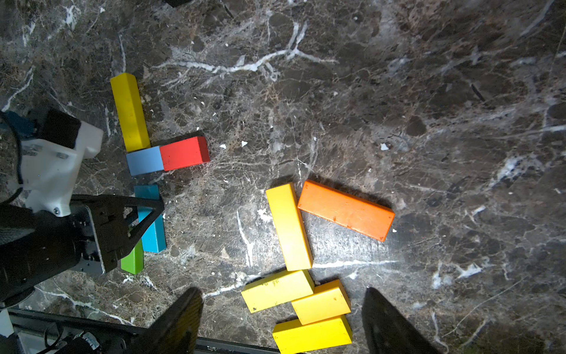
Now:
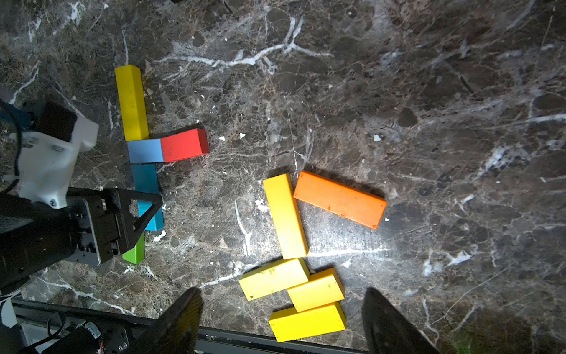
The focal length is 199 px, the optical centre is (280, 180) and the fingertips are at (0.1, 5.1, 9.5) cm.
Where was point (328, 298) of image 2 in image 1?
[334, 311]
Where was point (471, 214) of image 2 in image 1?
[482, 225]
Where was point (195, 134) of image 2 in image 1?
[195, 142]
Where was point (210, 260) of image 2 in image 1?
[211, 270]
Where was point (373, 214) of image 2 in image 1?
[381, 225]
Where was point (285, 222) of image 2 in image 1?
[288, 233]
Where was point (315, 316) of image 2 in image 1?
[320, 329]
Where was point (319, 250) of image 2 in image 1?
[324, 261]
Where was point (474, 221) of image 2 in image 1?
[485, 233]
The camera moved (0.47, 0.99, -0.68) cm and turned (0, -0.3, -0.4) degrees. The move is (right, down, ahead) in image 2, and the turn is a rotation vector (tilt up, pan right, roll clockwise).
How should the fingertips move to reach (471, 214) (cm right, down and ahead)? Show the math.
Same point in image 1: (482, 225)
Lens distortion: small
With the camera's turn undone = (482, 225) rotated by (0, 0.3, 0.4) degrees = (484, 227)
Disparity in x = 484 - 471 = 13 px
Pixels from centre = 484 - 280 = 204 px
Depth = (focal length × move right - pixels from centre × move ahead) / disparity = (199 × 0.47 - 204 × (-0.68)) / 13 = (93.53 - (-138.72)) / 13 = 232.25 / 13 = 17.9 cm
Right of the camera ≈ 17.3 cm
Down from the camera ≈ 2.8 cm
Offset = (right, down, depth) - fingertips = (17.3, 2.8, 17.9) - (0.1, 5.1, 9.5) = (17.2, -2.3, 8.4) cm
Would closing now pinch that exact spot? no
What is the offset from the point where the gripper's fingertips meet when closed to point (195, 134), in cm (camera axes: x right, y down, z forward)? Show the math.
Same point in image 1: (195, 142)
Lens distortion: small
With the camera's turn undone = (195, 142) rotated by (0, 0.3, 0.4) degrees = (196, 141)
Disparity in y = 141 - 134 = 7 px, too small to triangulate
Estimated depth ≈ 23.8 cm
Right of the camera ≈ -10.2 cm
Down from the camera ≈ -5.2 cm
Offset = (right, down, depth) - fingertips = (-10.2, -5.2, 23.8) - (0.1, 5.1, 9.5) = (-10.3, -10.3, 14.3) cm
Would closing now pinch that exact spot? no
